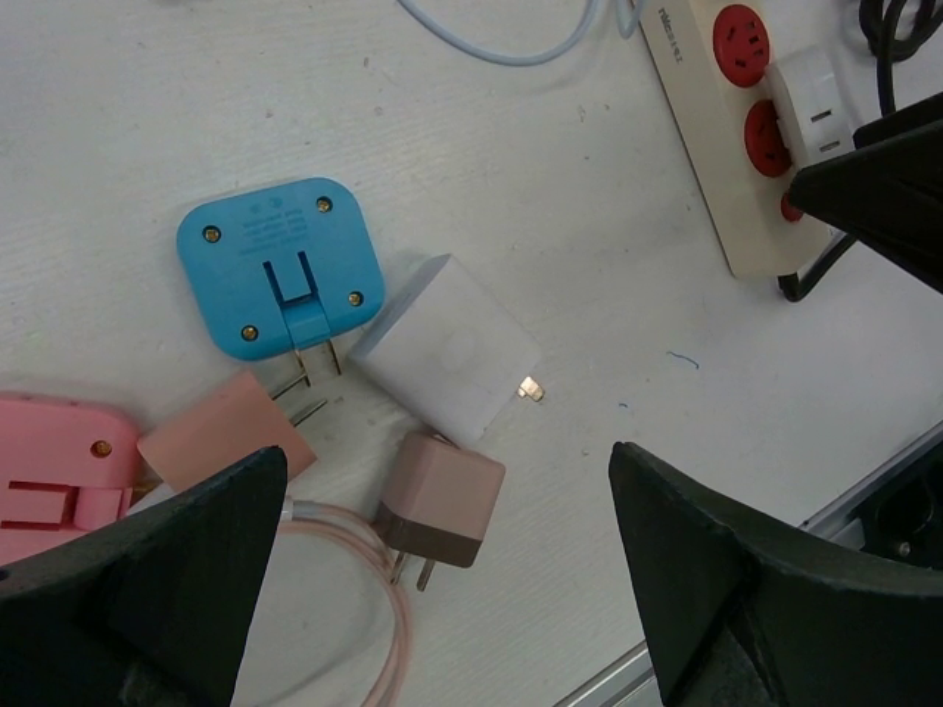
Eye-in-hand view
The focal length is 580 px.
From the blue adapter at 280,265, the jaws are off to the right as seen in the photo.
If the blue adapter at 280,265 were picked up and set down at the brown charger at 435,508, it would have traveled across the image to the right.
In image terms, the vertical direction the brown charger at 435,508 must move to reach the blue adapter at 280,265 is up.
